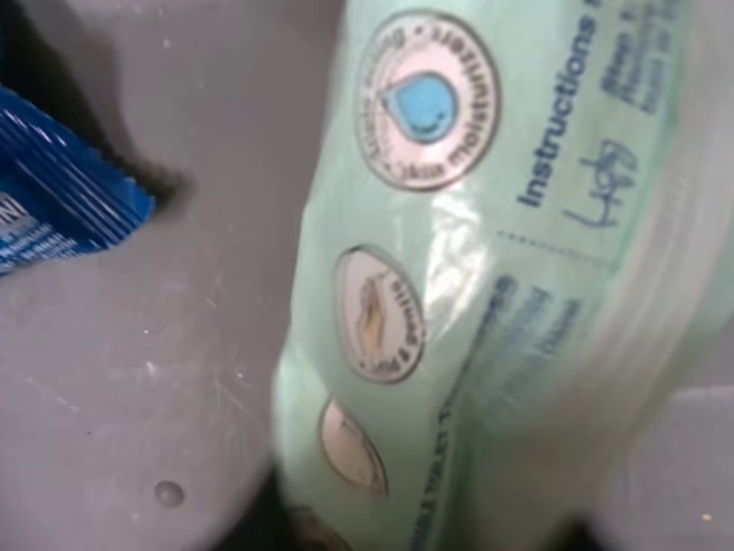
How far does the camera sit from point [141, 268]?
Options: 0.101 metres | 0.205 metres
0.101 metres
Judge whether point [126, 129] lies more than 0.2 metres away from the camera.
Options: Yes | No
No
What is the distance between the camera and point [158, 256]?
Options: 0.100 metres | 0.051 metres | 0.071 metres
0.100 metres
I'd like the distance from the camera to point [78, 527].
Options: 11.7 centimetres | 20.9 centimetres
11.7 centimetres
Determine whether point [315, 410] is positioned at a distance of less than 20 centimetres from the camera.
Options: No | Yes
Yes
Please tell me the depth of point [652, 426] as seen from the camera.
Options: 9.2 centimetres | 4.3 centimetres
9.2 centimetres
